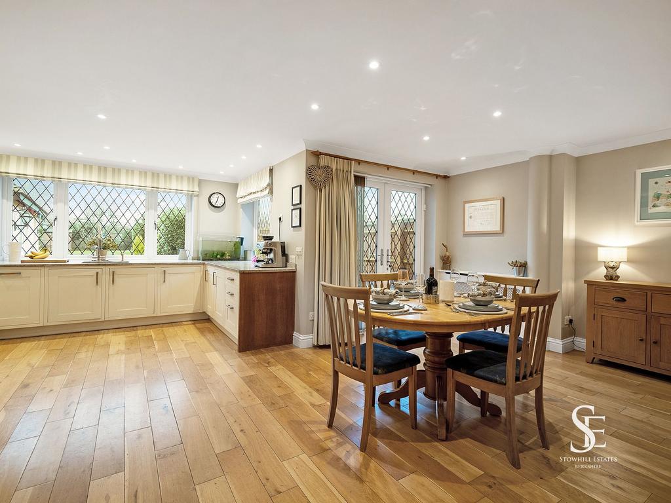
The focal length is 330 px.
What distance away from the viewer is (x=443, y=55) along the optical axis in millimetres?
2072

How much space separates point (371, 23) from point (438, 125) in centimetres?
166

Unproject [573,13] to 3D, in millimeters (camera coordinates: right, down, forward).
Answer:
(1222, -1225, 1718)

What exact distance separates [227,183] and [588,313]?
5.53 meters

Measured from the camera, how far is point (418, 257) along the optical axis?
5125 mm

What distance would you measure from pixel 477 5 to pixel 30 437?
3464 mm

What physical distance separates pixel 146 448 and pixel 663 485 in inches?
108

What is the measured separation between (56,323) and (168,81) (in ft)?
11.8

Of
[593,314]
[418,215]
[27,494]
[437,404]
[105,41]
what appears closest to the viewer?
[27,494]

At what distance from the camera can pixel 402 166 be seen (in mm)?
4613

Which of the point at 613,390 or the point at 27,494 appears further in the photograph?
the point at 613,390

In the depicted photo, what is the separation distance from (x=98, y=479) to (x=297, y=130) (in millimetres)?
3080

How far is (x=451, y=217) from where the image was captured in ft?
16.9

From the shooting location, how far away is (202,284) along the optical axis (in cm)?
514

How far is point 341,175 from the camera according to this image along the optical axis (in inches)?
159

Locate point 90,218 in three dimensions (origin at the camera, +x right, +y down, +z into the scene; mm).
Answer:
(-3625, -490, 4945)

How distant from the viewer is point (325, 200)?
393cm

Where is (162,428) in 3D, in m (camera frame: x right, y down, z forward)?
(-1.10, 1.13, 2.14)

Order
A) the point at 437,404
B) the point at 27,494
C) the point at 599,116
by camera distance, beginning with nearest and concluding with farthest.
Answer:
the point at 27,494 < the point at 437,404 < the point at 599,116

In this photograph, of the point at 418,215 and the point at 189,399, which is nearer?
the point at 189,399

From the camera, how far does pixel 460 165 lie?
4.84m

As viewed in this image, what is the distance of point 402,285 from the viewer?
2.67 metres
